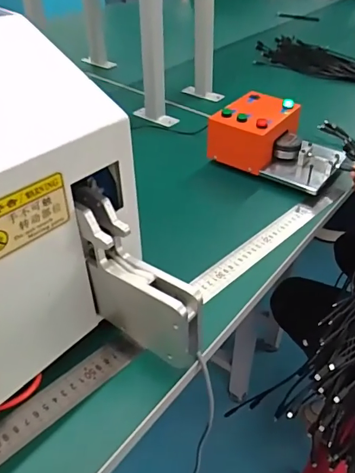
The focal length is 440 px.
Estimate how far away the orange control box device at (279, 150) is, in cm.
76.7
